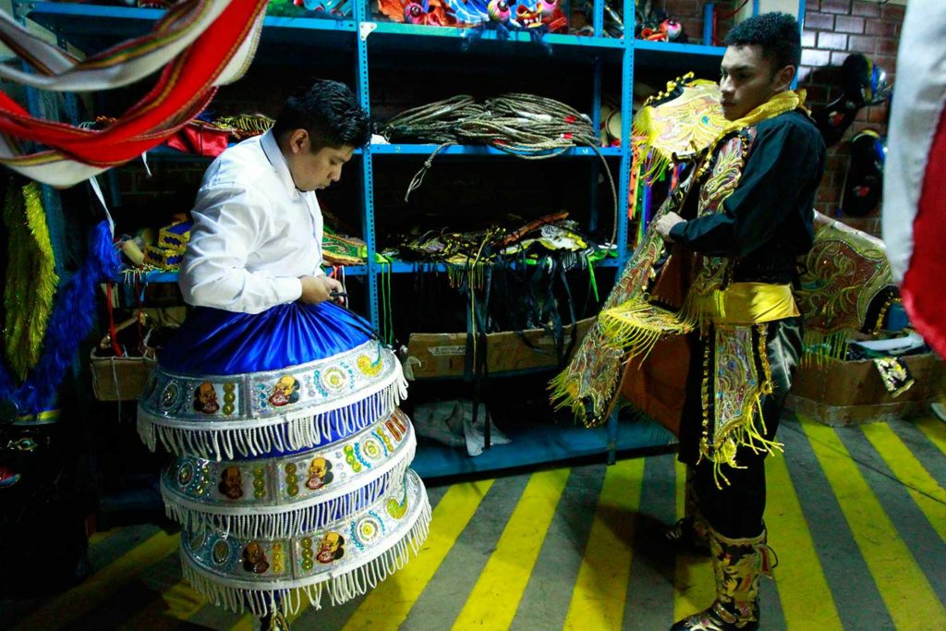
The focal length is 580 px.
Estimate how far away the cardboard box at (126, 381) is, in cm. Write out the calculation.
Edges: (89, 365), (154, 365)
Physical size ≈ 24.4 cm
Apparent size = 154 − 89 = 65 px
Distance from the camera = focal length × physical size / apparent size = 580 × 24.4 / 65 = 217.7 cm
